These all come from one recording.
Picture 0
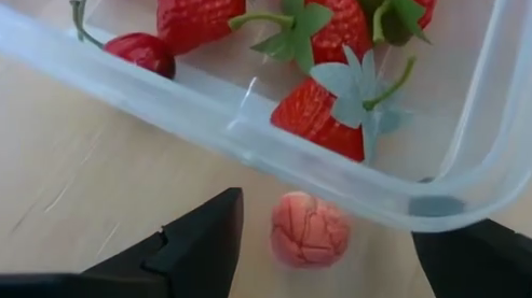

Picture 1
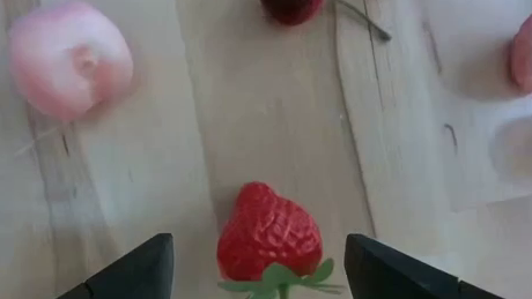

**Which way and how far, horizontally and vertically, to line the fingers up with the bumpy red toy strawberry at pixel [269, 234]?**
left: 0.1 centimetres / up: 0.5 centimetres

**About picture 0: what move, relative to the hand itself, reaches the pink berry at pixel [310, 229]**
left: 0.6 centimetres / down: 0.6 centimetres / back: 0.6 centimetres

